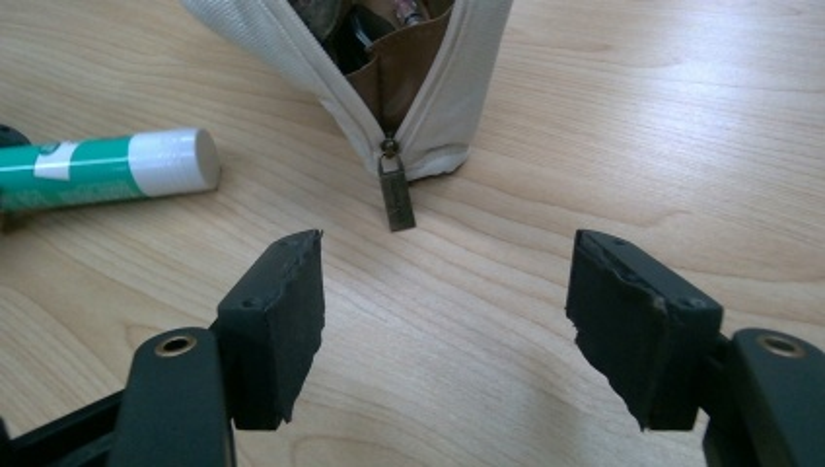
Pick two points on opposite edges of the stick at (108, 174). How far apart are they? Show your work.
True span ≈ 2.5 cm
Edges: (105, 138), (111, 200)
Span in pixels = sqrt((111 - 105)^2 + (200 - 138)^2) = 62 px
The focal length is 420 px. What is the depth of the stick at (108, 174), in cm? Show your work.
Depth = focal length * true span / span in pixels = 420 * 2.5 / 62 = 16.9 cm
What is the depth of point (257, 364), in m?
0.068
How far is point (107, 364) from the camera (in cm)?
13.9
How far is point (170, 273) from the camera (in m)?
0.158
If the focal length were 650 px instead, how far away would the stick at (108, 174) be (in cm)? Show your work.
Depth = focal length * true span / span in pixels = 650 * 2.5 / 62 = 26.2 cm
